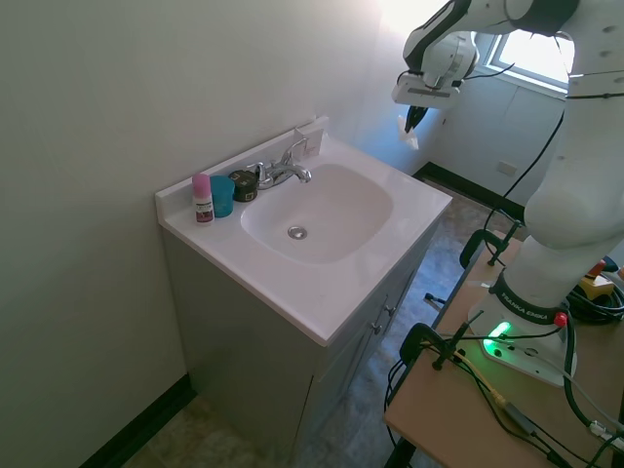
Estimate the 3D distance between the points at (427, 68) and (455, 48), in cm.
7.6
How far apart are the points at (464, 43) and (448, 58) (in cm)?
5.5
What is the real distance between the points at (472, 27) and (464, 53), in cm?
14.6
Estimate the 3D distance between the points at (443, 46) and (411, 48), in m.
0.073
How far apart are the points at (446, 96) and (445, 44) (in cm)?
23.4
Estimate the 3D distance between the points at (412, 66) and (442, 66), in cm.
7.1
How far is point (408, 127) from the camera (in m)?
1.201
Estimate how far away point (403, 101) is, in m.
1.121
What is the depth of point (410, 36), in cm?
94.0
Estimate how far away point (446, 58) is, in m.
0.929
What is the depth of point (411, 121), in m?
1.187
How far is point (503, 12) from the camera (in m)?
0.711
